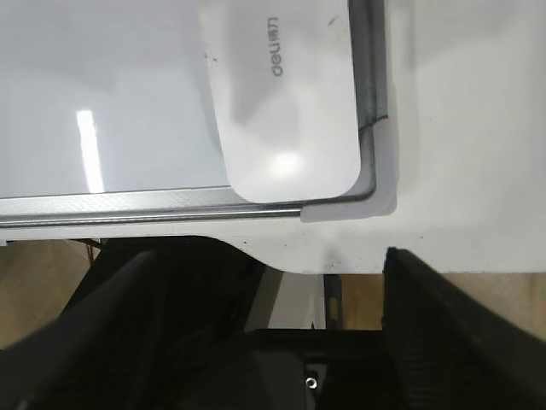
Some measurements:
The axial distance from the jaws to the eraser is eight centimetres.
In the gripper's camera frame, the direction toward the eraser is up.
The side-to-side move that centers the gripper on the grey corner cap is six centimetres right.
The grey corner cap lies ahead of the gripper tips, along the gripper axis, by nine centimetres.
